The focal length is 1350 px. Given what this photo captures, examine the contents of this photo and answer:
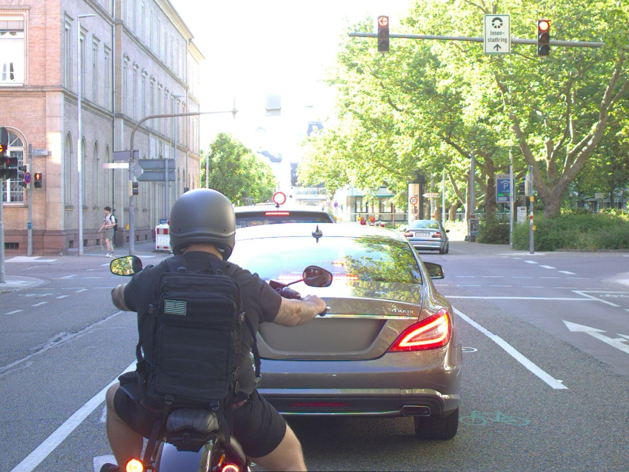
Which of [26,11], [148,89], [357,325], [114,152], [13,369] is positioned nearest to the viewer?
[357,325]

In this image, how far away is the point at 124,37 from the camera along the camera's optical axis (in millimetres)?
60486

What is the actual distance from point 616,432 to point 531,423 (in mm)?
683

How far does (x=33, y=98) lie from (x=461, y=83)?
20.7 meters

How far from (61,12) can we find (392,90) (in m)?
33.4

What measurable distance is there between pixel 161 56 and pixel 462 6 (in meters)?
22.9

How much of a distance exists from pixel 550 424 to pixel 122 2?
172 feet

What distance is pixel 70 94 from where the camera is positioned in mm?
48314

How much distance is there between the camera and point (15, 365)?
46.2ft

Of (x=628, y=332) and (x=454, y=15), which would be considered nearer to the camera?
(x=628, y=332)

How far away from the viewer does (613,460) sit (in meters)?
8.48

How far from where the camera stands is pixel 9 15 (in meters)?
48.4

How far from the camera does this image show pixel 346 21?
7517 centimetres

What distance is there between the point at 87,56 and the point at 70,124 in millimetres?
4144

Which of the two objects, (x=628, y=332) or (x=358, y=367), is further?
(x=628, y=332)

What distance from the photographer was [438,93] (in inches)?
2726

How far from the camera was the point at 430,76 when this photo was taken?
69901 mm

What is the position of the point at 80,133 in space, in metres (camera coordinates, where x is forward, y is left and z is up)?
(50.02, 8.70, 3.78)

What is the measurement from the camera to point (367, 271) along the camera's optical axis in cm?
874

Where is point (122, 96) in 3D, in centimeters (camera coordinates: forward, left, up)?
(6001, 854, 617)

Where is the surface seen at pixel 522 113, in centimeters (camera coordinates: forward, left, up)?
(5539, -857, 503)

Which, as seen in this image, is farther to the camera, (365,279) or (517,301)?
(517,301)

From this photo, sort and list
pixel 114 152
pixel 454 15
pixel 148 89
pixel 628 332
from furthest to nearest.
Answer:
pixel 148 89 > pixel 114 152 > pixel 454 15 > pixel 628 332
